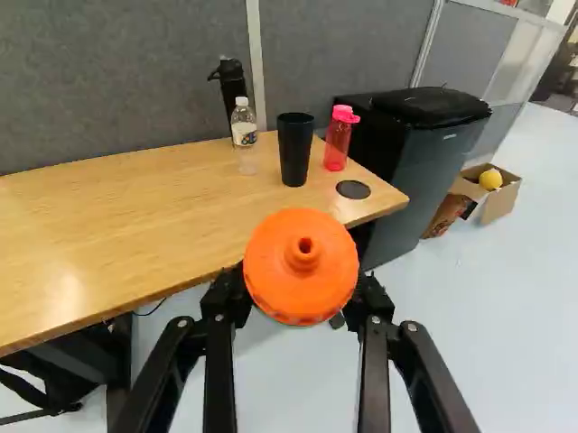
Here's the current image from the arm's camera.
Question: Okay, and how long is the black tumbler at (296, 148)? In cm, please.
Answer: Approximately 18.0cm

Question: Work out how far the pink bottle at (339, 137) is from the wooden table at (118, 226). In cm, please.
Answer: Approximately 56.0cm

Question: Am I right that the black tumbler at (296, 148) is wider than 4cm? (Y/N)
Answer: Y

Question: I'd like to know which is nearer the camera: the wooden table at (118, 226) or the pink bottle at (339, 137).
Answer: The wooden table

